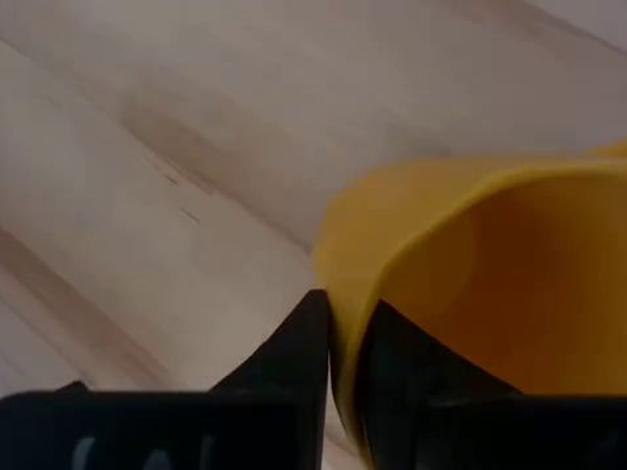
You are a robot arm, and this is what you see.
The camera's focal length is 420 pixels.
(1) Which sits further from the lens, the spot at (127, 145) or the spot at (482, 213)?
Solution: the spot at (127, 145)
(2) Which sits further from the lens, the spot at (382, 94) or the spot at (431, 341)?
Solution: the spot at (382, 94)
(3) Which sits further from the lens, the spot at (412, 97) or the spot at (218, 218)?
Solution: the spot at (218, 218)
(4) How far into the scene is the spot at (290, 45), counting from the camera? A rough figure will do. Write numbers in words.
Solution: two hundred one millimetres
